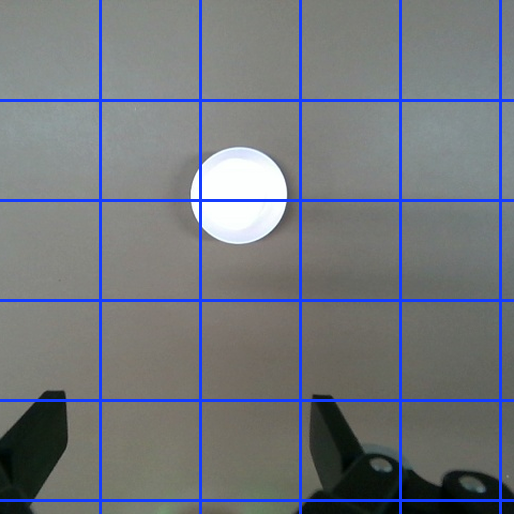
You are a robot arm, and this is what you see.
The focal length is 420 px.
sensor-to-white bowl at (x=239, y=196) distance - 55.3 cm
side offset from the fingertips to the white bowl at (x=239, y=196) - right by 4.3 cm
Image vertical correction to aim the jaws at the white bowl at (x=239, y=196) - up
